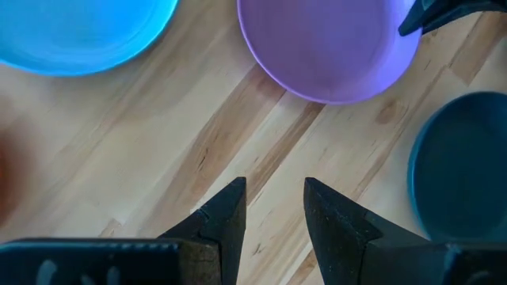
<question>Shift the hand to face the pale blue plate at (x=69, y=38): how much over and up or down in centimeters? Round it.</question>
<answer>Correction is 18 centimetres left and 7 centimetres up.</answer>
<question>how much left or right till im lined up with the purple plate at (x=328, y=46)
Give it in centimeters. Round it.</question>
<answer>Best guess: 7 centimetres right.</answer>
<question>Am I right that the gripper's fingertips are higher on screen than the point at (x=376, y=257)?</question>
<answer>Yes.</answer>
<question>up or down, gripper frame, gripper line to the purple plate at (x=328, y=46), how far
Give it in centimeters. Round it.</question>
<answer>6 centimetres up in the wrist view.</answer>
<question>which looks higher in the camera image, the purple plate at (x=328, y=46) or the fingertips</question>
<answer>The purple plate at (x=328, y=46) is higher in the camera image.</answer>
